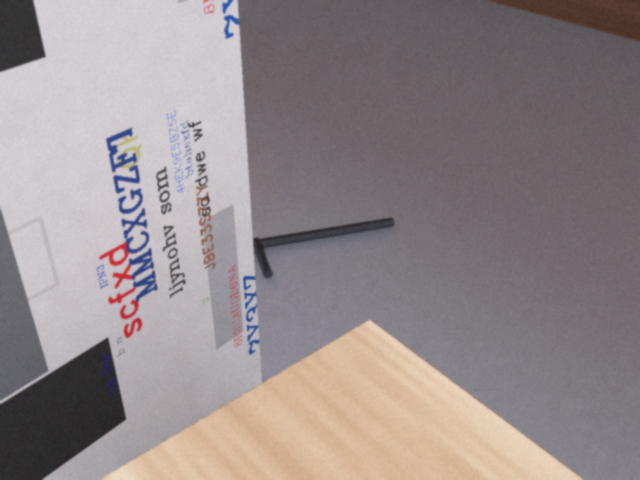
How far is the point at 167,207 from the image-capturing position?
5.49 inches

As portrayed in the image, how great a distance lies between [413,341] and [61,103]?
13.4 centimetres

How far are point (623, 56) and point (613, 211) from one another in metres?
0.151

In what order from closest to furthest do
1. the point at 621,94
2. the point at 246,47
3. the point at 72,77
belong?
the point at 72,77, the point at 621,94, the point at 246,47

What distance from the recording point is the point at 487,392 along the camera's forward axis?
0.203 m

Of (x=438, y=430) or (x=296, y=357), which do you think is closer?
(x=438, y=430)

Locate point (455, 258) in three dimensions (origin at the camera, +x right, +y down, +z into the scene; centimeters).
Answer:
(4.5, 0.6, 25.1)

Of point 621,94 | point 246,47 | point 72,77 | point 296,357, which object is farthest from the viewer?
point 246,47

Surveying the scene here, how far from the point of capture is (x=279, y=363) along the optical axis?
0.212 meters

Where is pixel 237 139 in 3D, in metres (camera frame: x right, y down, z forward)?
(-0.016, -0.019, 0.146)

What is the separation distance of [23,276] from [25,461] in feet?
0.126

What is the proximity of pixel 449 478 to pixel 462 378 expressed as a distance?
0.314 feet

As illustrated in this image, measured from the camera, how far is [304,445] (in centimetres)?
11.9

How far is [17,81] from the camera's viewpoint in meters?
0.107

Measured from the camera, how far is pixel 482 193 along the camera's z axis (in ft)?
0.930

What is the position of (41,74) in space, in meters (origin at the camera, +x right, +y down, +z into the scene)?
(-0.040, -0.024, 0.109)

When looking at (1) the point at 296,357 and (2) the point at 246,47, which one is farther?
(2) the point at 246,47

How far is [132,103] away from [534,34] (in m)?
0.338

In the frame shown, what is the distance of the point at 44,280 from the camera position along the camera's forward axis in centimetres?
12.4

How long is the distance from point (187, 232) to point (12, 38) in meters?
0.052

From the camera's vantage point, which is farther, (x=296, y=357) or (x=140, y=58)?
(x=296, y=357)

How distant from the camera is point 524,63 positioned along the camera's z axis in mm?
382

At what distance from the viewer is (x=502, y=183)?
11.39 inches
